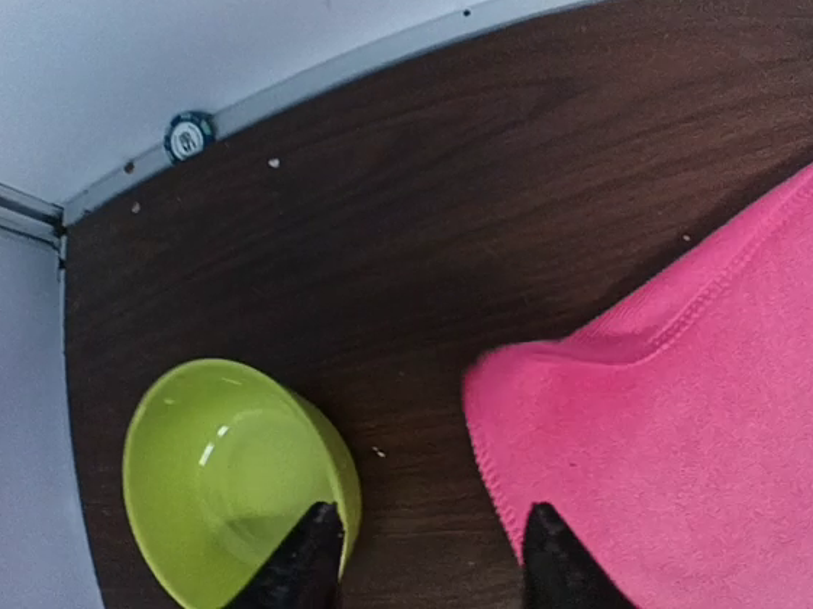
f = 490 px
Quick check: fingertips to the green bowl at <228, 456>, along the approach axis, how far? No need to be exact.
around 89 mm
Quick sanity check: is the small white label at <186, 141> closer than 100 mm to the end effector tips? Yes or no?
no
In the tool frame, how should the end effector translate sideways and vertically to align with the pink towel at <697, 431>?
105 mm to the right / 37 mm down
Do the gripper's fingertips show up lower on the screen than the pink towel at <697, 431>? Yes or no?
yes
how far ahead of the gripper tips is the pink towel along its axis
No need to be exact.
around 63 mm
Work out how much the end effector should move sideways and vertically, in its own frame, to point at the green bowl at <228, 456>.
95 mm to the left / 76 mm down
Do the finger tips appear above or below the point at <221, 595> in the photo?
above
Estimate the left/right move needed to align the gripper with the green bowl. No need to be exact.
95 mm to the left
